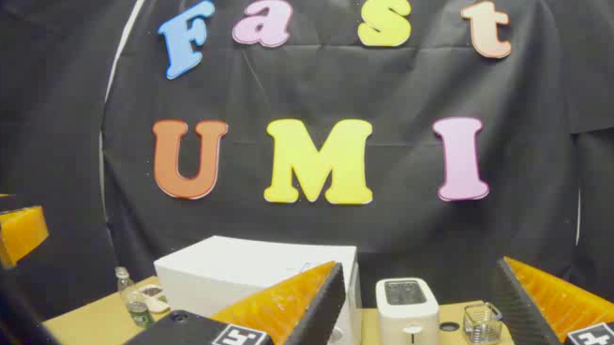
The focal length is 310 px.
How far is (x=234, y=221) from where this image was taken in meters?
1.036

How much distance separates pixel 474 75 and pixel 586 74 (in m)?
0.412

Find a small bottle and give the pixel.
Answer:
(134, 305)

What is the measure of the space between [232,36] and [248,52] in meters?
0.111

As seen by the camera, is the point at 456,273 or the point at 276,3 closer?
the point at 456,273

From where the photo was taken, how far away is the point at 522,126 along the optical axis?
2.635 ft

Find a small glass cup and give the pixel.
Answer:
(481, 325)

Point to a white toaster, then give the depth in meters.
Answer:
[406,317], 0.501 meters

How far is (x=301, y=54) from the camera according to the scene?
102.0 centimetres

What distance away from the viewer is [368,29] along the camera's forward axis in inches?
37.99

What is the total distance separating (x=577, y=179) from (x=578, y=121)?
236 millimetres

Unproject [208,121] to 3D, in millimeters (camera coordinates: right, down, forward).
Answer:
(-367, -193, 1040)

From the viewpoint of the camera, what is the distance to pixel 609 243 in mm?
518

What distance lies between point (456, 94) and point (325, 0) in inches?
26.15

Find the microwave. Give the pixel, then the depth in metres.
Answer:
[247,277], 0.555 metres

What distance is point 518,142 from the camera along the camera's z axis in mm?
806

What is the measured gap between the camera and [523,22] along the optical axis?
0.793 metres

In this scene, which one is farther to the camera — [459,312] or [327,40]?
[327,40]

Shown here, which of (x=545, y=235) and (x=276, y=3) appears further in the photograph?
(x=276, y=3)

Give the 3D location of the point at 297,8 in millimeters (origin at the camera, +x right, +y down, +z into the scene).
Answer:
(-88, -712, 1033)

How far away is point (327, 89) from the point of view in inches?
39.04
